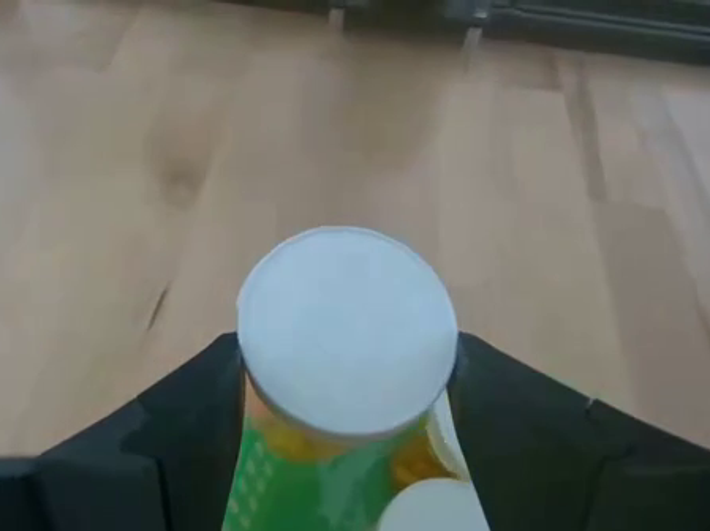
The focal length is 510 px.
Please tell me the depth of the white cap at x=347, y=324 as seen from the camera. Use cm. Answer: 10.4 centimeters
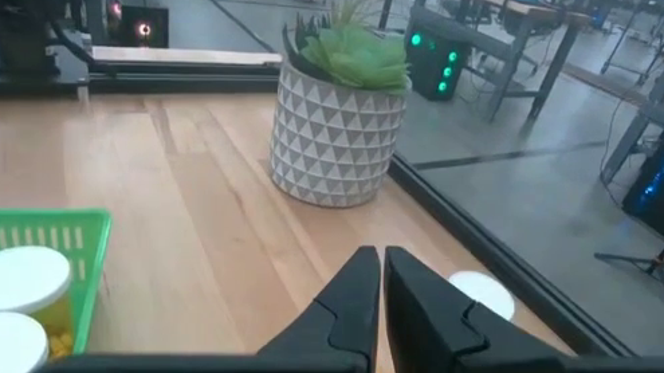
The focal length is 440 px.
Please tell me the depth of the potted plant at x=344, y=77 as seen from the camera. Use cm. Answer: 37.8 centimeters
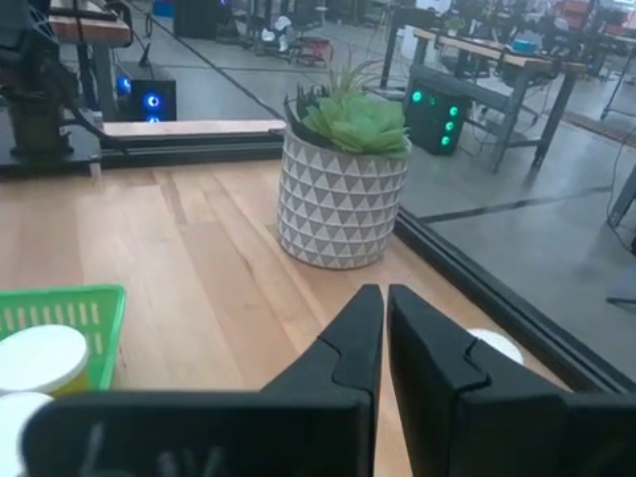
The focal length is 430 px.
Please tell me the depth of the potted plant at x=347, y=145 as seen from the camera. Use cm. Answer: 38.6 centimeters
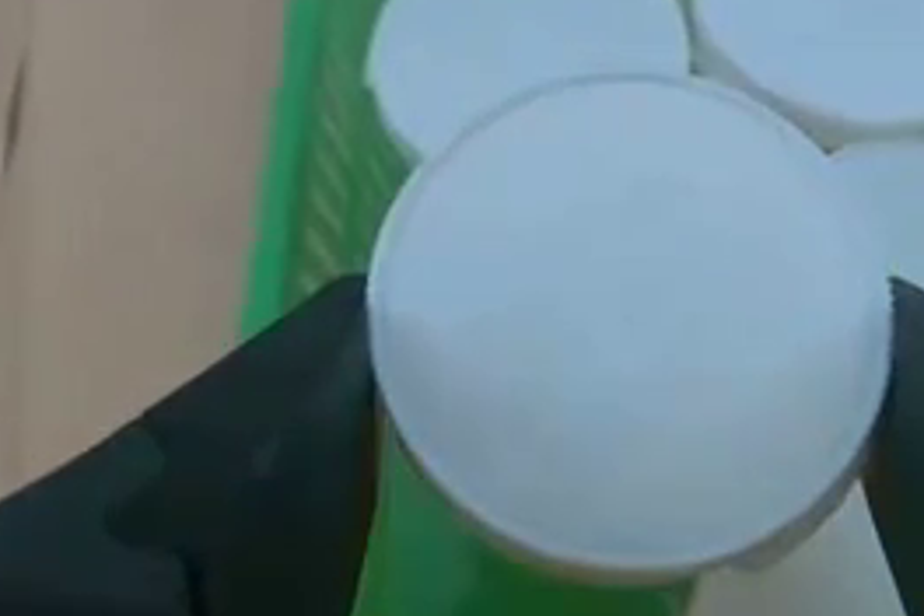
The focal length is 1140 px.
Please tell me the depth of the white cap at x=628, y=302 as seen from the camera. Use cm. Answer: 9.8 centimeters
